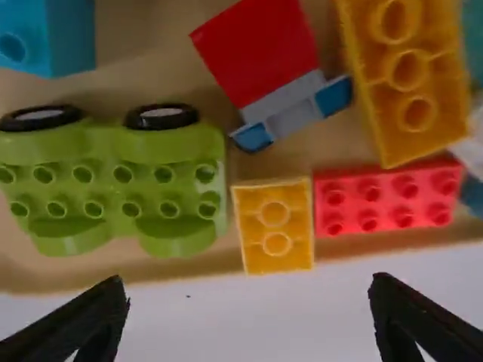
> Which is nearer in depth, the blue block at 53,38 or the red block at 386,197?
The blue block
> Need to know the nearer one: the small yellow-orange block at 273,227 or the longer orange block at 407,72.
The longer orange block
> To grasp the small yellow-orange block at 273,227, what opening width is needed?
3.1 cm
